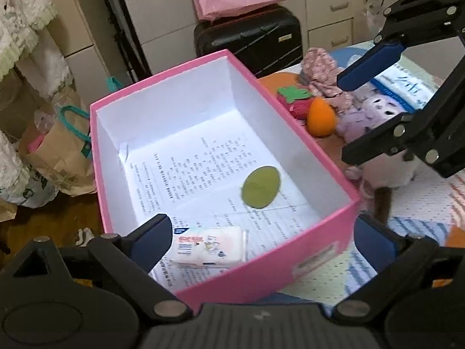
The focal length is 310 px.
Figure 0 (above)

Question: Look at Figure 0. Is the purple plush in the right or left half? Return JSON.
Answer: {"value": "right"}

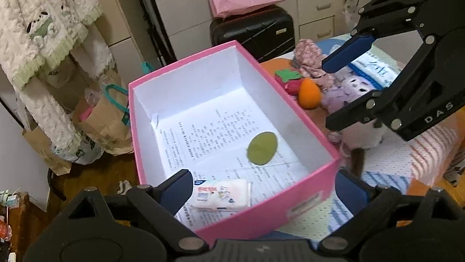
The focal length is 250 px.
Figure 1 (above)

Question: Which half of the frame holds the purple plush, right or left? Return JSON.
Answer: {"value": "right"}

